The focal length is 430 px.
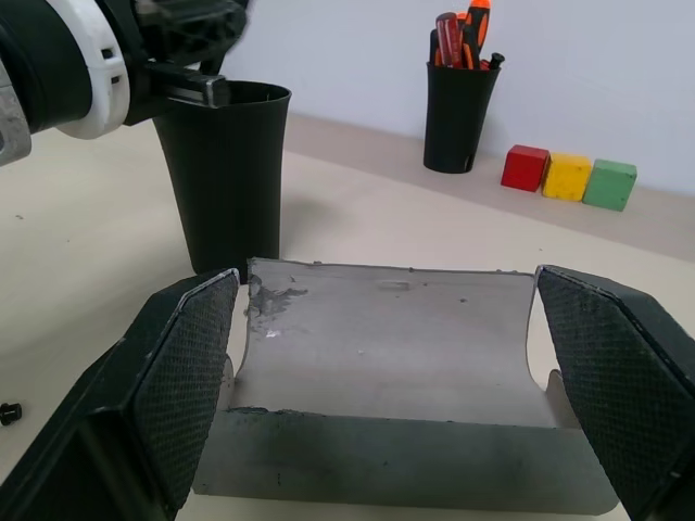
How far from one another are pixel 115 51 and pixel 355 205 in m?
0.27

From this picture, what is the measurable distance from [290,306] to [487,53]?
475mm

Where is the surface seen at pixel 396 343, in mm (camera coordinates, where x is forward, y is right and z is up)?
(216, 27, -42)

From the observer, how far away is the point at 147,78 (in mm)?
173

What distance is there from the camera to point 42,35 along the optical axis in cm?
14.0

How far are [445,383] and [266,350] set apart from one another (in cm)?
8.7

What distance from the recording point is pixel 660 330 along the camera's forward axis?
0.216 ft

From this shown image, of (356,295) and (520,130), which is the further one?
(520,130)

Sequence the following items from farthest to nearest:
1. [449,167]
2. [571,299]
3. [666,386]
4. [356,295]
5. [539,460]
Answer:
1. [449,167]
2. [356,295]
3. [539,460]
4. [571,299]
5. [666,386]

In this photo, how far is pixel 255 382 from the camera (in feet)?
0.64

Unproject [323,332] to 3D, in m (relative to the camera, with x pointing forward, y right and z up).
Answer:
(0.212, -0.009, -0.036)

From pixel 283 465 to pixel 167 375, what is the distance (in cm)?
9.3

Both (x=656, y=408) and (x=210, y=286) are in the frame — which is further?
(x=210, y=286)

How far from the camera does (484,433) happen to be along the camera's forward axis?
13.6cm

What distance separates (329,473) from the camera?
14.5 centimetres

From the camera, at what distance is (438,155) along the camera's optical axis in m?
0.50

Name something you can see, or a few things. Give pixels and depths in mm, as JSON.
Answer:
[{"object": "black cup", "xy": [223, 175], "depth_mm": 225}]

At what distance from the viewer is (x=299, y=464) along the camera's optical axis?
143 millimetres
